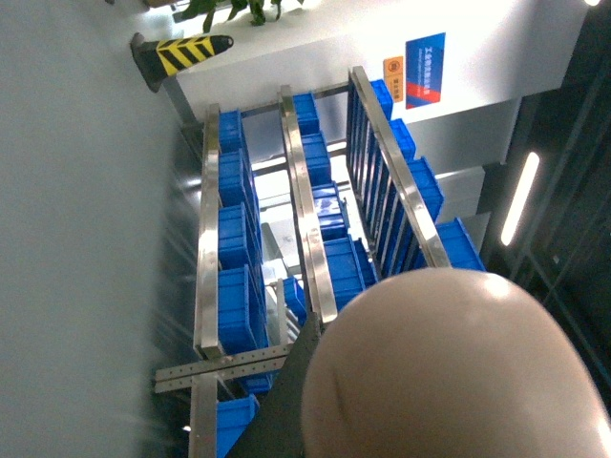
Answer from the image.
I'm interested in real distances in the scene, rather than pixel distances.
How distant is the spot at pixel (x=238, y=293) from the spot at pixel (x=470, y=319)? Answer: 189.1 cm
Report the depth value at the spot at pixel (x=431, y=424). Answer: 6.8 cm
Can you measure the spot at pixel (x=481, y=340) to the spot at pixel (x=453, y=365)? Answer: 0.8 cm
